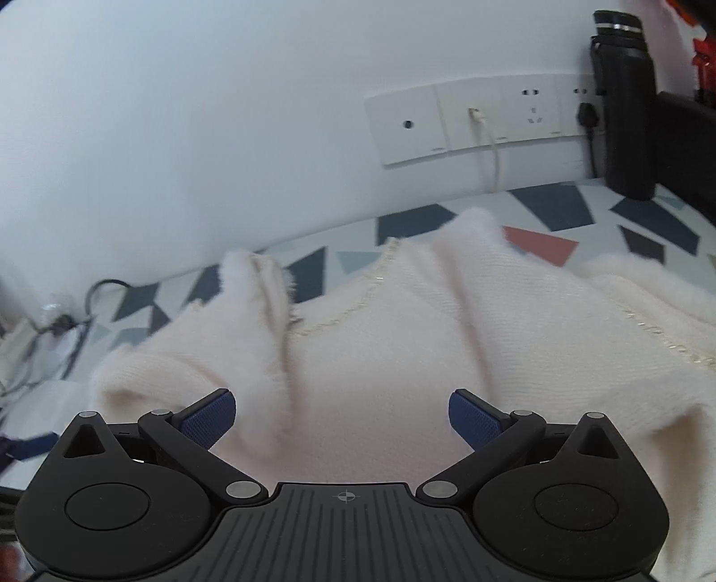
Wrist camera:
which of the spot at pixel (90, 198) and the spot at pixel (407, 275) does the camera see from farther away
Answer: spot at pixel (90, 198)
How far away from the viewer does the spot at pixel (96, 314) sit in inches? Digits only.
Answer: 20.3
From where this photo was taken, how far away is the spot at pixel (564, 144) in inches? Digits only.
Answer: 13.6
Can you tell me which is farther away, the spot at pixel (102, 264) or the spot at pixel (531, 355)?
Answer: spot at pixel (102, 264)
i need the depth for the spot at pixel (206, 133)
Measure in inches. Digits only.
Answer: 14.7
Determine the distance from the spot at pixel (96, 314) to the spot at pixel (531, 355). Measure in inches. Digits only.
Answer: 26.5
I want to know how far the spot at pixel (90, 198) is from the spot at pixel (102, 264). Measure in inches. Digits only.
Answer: 5.3
